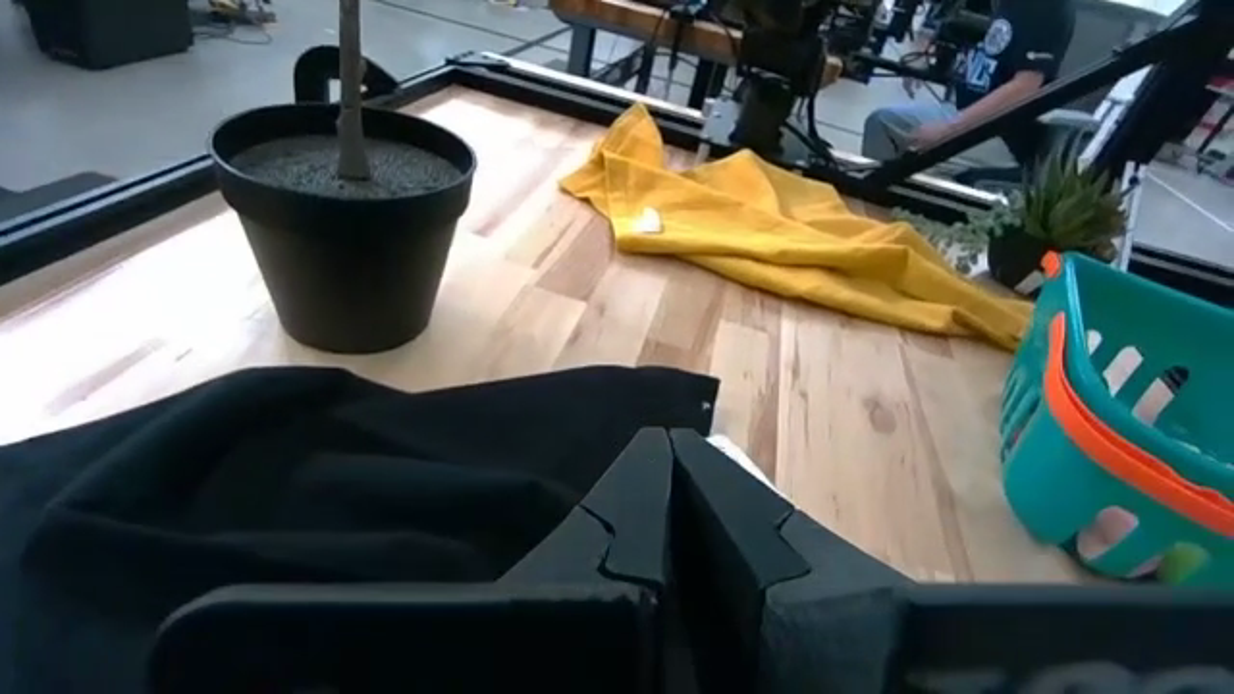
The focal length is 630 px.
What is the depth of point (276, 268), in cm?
29.4
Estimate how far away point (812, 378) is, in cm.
40.5
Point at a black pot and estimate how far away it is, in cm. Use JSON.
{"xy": [1017, 251], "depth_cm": 56.7}
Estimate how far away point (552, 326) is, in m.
0.392
